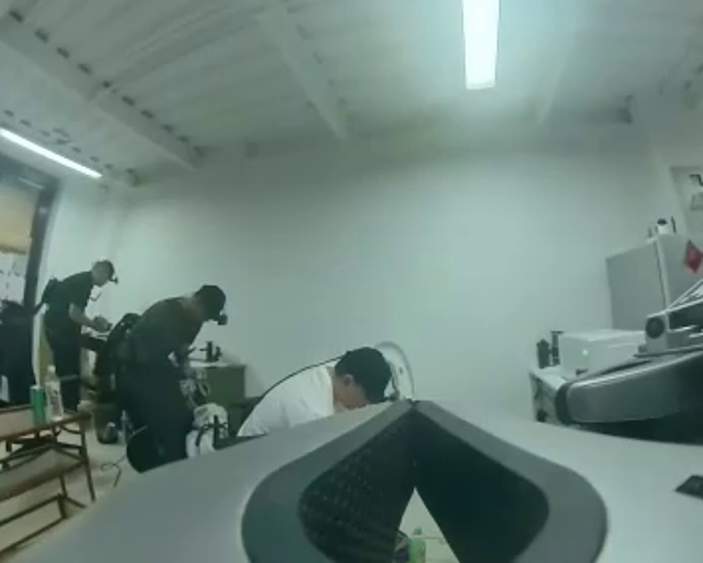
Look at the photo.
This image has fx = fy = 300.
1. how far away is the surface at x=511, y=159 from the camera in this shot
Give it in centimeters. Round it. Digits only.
206
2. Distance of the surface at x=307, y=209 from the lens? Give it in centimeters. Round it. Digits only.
265
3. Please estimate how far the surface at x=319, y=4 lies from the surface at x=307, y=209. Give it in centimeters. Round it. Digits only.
162
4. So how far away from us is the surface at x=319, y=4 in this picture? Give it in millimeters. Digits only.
1399
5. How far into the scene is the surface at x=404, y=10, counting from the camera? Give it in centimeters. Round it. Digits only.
138
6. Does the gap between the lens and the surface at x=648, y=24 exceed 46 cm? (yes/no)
Yes
